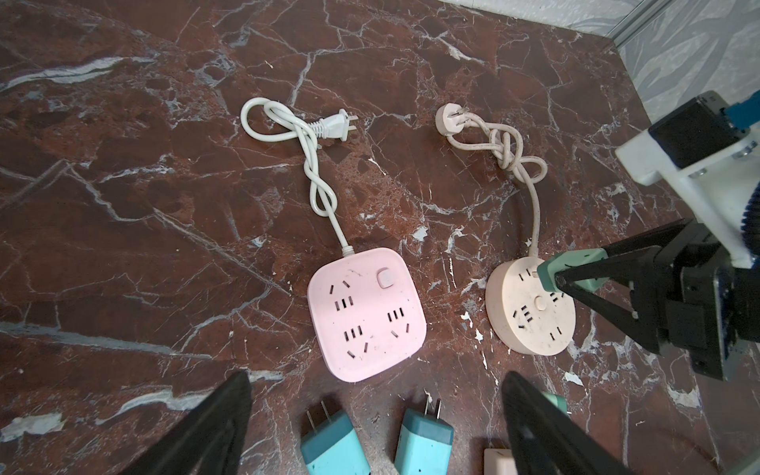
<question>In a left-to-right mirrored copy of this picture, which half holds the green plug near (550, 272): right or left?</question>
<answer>Left.</answer>
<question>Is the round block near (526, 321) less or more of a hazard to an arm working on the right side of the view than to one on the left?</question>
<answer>More.</answer>
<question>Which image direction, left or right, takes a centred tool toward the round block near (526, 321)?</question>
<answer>Right.</answer>
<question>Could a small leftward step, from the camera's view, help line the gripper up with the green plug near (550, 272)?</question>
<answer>No.</answer>
